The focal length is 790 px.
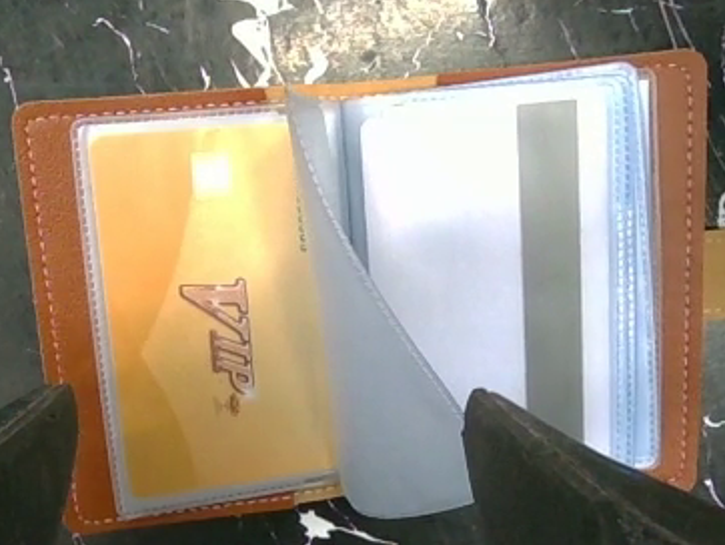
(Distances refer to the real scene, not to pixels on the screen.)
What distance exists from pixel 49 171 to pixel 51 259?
0.75 inches

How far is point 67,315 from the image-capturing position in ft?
0.551

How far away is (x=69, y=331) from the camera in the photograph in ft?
0.551

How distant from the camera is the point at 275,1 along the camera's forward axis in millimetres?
194

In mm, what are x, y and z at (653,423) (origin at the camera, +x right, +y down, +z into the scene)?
(68, 36, 191)

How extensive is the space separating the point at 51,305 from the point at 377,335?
0.073 m

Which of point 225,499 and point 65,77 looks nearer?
point 225,499

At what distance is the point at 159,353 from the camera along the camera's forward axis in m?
0.171

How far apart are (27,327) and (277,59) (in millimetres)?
98

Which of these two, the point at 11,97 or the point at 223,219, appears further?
the point at 11,97

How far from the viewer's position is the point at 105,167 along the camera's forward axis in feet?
0.544

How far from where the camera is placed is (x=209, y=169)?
6.78 inches

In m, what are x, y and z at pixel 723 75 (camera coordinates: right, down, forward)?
(0.083, -0.046, 0.194)

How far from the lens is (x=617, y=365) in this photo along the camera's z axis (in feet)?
0.619

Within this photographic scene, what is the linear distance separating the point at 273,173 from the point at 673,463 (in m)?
0.118

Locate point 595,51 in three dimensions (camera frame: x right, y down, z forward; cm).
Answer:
(5.4, -5.2, 19.3)

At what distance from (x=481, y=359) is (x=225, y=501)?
0.069m

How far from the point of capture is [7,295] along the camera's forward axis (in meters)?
0.205

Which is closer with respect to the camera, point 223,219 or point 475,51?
point 223,219

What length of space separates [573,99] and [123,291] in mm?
108

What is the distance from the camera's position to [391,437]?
18.3cm
